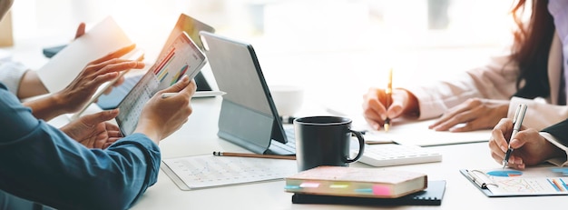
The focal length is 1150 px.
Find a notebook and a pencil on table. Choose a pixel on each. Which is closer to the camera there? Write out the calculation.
Notebook: at (406, 200), depth ≈ 157.0 cm
Pencil on table: at (254, 155), depth ≈ 184.2 cm
Depths: 157.0 < 184.2
Answer: notebook
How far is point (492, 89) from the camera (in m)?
2.420
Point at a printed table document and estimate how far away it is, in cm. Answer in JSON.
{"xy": [224, 171], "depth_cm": 175.3}
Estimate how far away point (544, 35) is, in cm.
232.3
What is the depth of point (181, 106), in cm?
172.2
